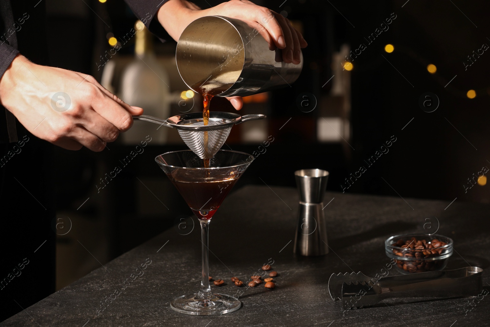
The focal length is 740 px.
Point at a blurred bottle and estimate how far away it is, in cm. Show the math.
Location: (145, 89)
Opposite edges: (139, 20), (151, 143)
Size in the image = √((151 - 139)² + (143 - 20)²) = 124 px
Actual size ≈ 25.5 cm
Distance from the camera = focal length × actual size / size in the image = 740 × 25.5 / 124 = 152.2 cm
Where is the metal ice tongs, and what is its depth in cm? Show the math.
Location: (405, 286)
Opposite edges: (329, 291), (481, 280)
Size in the image = √((481 - 329)² + (291 - 280)²) = 152 px
Actual size ≈ 15.5 cm
Distance from the camera = focal length × actual size / size in the image = 740 × 15.5 / 152 = 75.5 cm
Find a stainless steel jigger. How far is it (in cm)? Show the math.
Location: (311, 213)
Opposite edges: (311, 169), (311, 255)
Size in the image = 255 - 169 = 86 px
Actual size ≈ 10.4 cm
Distance from the camera = focal length × actual size / size in the image = 740 × 10.4 / 86 = 89.5 cm
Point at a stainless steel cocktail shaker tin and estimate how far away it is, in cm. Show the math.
Location: (231, 58)
Opposite edges: (178, 42), (297, 77)
Size in the image = √((297 - 178)² + (77 - 42)²) = 124 px
Actual size ≈ 14.2 cm
Distance from the camera = focal length × actual size / size in the image = 740 × 14.2 / 124 = 84.7 cm
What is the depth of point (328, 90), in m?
1.634
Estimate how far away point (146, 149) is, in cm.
162.0
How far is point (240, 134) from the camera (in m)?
1.657
